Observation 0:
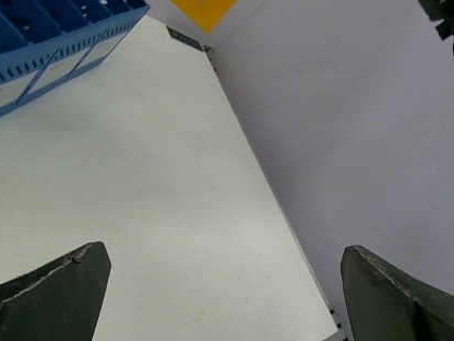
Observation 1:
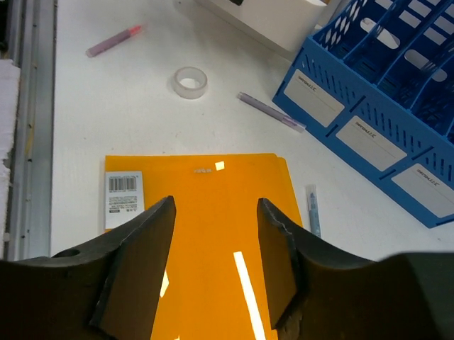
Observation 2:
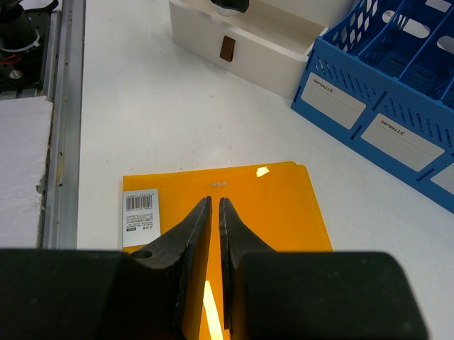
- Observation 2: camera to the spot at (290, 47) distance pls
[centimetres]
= 49.6
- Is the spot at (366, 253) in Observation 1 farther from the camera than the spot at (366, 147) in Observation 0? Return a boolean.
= false
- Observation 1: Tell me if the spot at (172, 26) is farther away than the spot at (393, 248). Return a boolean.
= true
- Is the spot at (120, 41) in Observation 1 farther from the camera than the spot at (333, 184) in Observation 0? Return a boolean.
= false
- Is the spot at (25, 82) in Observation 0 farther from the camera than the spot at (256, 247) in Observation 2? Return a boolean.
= true
